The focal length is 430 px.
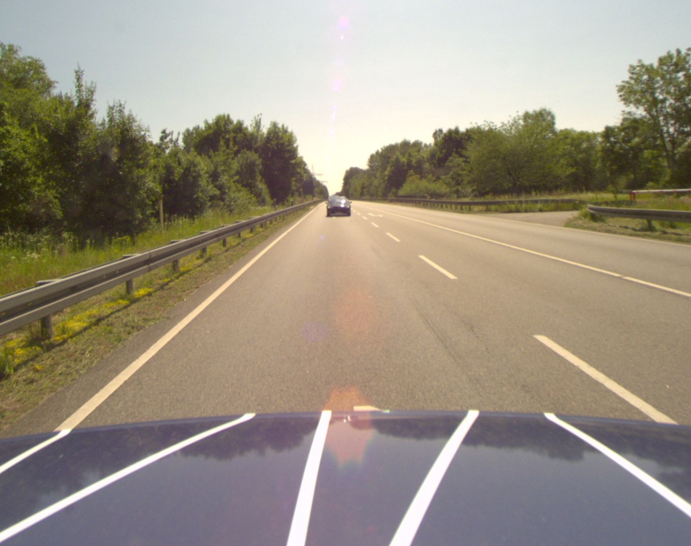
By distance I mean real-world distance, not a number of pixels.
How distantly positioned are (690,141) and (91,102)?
43.3m

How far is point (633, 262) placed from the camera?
988 cm

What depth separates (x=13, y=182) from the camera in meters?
16.8

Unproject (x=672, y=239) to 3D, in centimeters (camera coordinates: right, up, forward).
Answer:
(895, 98, 1240)

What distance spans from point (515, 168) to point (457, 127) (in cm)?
3365

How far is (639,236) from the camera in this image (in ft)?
44.8

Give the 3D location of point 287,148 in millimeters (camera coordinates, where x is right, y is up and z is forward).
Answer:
(-7905, 16706, 56120)

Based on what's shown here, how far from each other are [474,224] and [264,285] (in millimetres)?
15414

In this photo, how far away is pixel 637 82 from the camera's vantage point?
39.2 meters

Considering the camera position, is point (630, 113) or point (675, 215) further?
point (630, 113)

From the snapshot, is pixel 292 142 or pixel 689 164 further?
pixel 292 142

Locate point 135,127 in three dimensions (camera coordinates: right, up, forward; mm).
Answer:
(-8627, 5886, 16645)

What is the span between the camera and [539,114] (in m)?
46.4

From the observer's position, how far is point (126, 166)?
15.7 m

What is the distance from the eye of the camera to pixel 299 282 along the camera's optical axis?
838cm

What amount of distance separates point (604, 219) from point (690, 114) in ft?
96.2

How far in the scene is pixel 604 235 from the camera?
47.9 feet

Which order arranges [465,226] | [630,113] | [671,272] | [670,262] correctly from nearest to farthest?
[671,272], [670,262], [465,226], [630,113]

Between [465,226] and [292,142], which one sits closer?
[465,226]

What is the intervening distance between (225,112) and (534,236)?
170 ft

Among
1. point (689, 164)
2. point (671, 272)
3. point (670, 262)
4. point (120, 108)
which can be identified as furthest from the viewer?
point (689, 164)

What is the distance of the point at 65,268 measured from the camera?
10.3 meters

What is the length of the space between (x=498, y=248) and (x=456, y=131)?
6517 cm
